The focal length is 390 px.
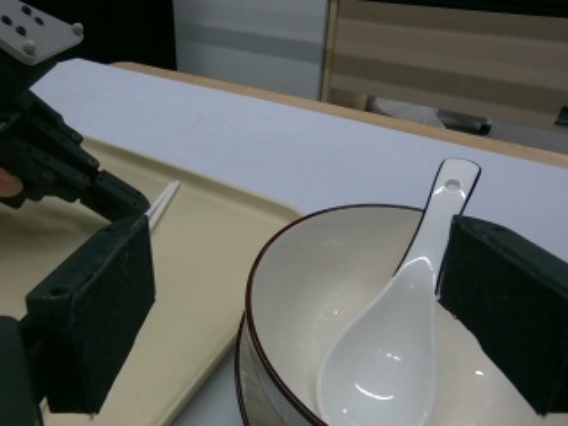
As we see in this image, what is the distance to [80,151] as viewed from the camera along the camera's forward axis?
10.00 inches

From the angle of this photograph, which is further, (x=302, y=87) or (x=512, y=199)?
(x=302, y=87)

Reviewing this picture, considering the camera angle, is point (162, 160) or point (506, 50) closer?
point (162, 160)

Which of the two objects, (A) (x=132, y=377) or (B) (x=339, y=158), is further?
(B) (x=339, y=158)

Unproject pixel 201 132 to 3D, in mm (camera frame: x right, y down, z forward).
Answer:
(-89, -87, 412)

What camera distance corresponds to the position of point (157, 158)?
1.081ft

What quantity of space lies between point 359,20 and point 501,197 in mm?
1216

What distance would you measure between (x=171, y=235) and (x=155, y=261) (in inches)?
1.10

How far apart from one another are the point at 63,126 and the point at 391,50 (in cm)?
130.1

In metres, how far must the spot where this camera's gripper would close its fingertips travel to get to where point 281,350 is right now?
0.065

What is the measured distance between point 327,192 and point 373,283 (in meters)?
0.141

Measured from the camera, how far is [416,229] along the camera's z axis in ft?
0.574

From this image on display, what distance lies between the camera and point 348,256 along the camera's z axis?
18.3cm

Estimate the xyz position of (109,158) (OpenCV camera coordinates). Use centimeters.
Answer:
(-16.0, -5.0, 34.5)

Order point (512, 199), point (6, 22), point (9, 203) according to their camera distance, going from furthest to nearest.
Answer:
point (512, 199)
point (9, 203)
point (6, 22)

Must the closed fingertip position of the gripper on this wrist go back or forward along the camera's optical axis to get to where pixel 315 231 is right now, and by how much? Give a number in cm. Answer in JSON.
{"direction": "forward", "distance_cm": 5.8}

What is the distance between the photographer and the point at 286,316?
0.536 feet

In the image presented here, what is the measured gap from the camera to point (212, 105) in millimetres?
484

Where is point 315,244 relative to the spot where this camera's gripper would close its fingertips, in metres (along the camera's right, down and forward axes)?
(0.010, 0.007, 0.060)

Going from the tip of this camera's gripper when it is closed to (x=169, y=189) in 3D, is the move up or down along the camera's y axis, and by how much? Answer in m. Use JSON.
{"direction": "up", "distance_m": 0.026}

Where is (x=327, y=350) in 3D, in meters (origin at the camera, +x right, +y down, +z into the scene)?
(0.019, 0.060, 0.168)

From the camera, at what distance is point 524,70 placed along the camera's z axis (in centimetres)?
115.9

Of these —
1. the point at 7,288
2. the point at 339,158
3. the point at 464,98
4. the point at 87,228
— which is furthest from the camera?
the point at 464,98

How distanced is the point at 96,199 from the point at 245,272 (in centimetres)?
11.2

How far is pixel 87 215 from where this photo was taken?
0.274 meters

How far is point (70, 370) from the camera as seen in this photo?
6.4cm

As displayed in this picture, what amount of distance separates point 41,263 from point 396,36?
1349 mm
